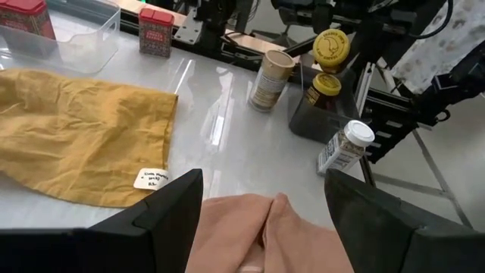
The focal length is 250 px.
Let me check the distance from the lid located at column 359, row 133 to the tan-lidded jar located at column 278, row 63. (in centimeters) Answer: 18.4 centimeters.
how wide the lid located at column 359, row 133 is (centimeters)? Answer: 4.3 centimeters.
Okay, and how long is the white-lidded jar located at column 344, row 150 (centimeters)? Answer: 11.4 centimeters.
